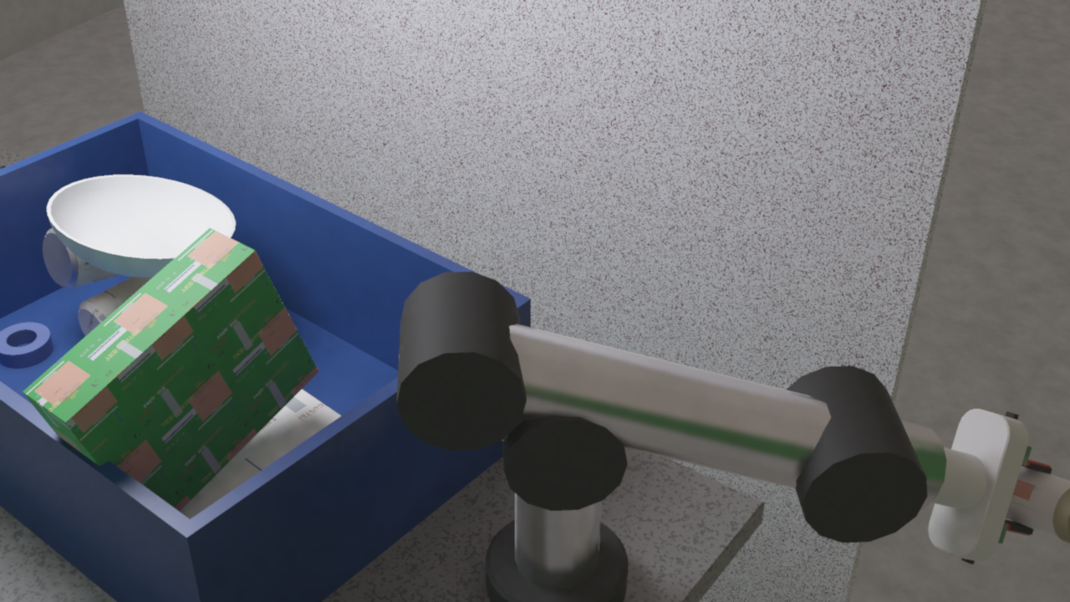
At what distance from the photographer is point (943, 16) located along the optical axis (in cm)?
120.1

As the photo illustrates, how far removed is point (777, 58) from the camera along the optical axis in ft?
4.361

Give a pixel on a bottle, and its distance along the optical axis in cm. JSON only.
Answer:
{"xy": [1041, 503], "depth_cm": 104.4}

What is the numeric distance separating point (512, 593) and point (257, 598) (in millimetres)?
211

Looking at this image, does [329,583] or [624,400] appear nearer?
[624,400]

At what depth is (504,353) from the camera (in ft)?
2.988

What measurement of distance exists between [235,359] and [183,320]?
2.89 inches

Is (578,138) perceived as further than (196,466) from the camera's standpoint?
Yes

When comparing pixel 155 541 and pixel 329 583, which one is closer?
pixel 155 541

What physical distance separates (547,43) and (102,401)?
752mm

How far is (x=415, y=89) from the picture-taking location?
5.506 feet

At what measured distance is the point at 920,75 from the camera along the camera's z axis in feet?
4.079

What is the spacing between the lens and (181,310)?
3.283 feet

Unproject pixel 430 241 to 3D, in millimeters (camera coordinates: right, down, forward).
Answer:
(-150, -86, 1807)

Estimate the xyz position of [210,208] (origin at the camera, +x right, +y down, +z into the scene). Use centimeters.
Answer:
(-35.4, -10.1, 136.3)

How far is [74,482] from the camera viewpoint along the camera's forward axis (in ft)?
3.359

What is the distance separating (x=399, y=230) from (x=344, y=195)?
108 millimetres

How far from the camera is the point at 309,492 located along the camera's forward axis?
102.0 cm
